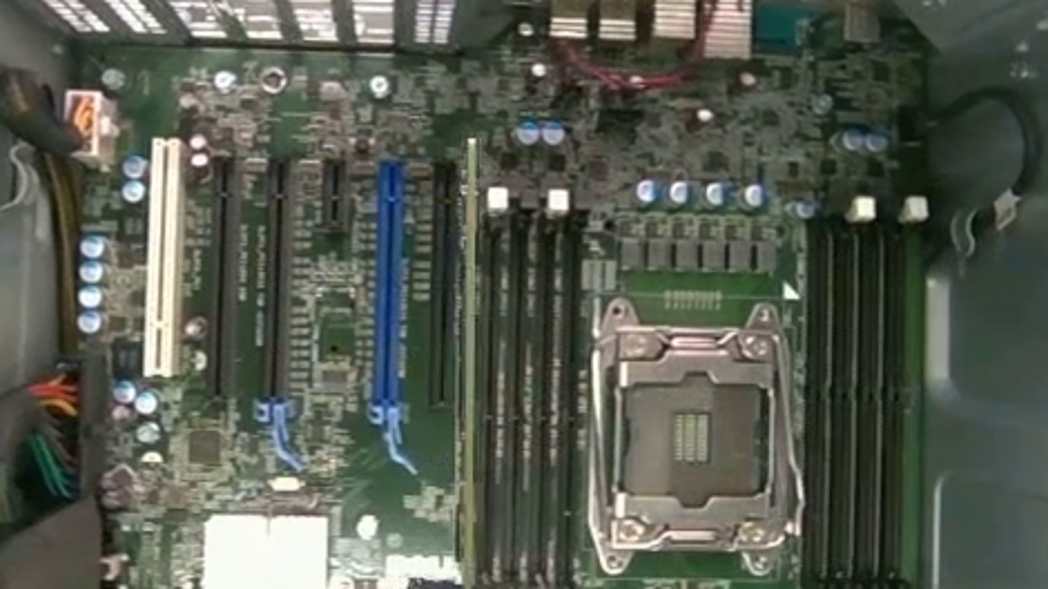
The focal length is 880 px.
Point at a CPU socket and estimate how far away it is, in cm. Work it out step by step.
Pixel: (690, 404)
Endpoints: (695, 329), (695, 549)
Span in the image = 549 - 329 = 220 px
Actual span ≈ 8.3 cm
Distance = focal length * actual span / span in the image = 880 * 8.3 / 220 = 33.2 cm
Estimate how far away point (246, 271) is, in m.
0.330
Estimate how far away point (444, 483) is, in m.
0.330
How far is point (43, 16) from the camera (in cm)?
30.0
